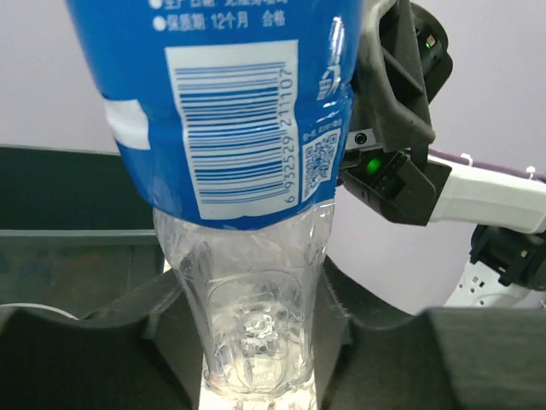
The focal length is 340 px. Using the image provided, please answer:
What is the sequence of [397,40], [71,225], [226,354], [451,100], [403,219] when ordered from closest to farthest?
1. [226,354]
2. [397,40]
3. [403,219]
4. [71,225]
5. [451,100]

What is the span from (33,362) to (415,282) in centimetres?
81.8

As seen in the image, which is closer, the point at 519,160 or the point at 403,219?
the point at 403,219

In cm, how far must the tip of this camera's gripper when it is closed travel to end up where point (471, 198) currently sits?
26.1

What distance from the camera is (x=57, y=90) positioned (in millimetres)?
673

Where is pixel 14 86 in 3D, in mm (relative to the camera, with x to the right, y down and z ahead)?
(-471, -220, 595)

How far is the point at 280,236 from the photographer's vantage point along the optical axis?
8.5 centimetres

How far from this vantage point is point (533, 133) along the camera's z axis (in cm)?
61.2

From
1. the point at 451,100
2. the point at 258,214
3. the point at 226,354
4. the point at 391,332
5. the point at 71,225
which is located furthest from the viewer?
the point at 451,100

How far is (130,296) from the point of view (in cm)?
8.8

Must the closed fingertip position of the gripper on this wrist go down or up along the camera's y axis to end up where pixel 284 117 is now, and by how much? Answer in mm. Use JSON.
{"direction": "up", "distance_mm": 37}

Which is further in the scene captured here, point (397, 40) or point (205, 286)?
point (397, 40)

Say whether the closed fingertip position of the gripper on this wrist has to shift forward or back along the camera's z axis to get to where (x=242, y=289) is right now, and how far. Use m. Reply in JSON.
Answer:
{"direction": "back", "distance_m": 0.056}

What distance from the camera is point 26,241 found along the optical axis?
0.997 feet

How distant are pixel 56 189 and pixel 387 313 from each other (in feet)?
1.985

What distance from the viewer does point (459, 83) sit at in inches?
24.26

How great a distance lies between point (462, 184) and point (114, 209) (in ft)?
1.741

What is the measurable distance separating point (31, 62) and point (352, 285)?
75.9cm

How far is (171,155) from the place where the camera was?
67 mm

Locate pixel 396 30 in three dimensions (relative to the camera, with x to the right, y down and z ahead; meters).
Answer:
(0.057, -0.084, 0.156)

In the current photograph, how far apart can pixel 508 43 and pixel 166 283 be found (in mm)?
720

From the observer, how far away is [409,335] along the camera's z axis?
37 mm

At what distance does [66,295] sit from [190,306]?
32.9 centimetres

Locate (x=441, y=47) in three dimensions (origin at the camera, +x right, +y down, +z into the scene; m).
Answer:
(0.121, -0.118, 0.241)

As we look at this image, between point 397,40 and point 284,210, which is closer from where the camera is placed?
point 284,210

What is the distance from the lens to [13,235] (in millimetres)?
299

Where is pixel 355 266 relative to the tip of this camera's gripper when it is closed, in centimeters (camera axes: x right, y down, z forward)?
(19.6, 11.8, 64.6)
